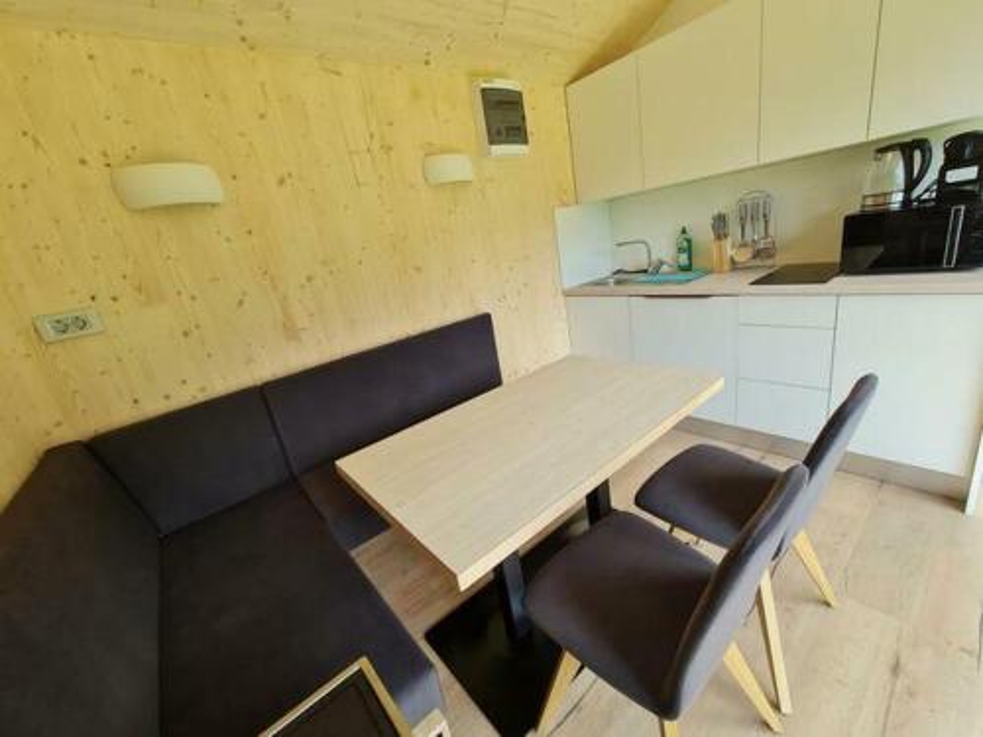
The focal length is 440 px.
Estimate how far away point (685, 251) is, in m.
2.69
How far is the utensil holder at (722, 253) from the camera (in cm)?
249.8
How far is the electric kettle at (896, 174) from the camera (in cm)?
177.1
